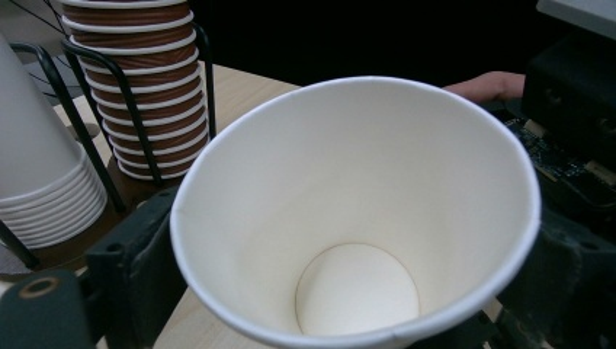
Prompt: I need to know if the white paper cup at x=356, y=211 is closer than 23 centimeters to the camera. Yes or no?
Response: yes

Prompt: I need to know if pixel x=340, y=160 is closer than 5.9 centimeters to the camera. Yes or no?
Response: no

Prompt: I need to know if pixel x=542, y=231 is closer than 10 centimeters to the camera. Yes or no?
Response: yes

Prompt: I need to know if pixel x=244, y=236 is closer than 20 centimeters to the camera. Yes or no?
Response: yes

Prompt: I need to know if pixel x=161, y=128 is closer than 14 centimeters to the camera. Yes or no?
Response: no

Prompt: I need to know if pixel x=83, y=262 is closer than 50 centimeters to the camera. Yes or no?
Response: yes

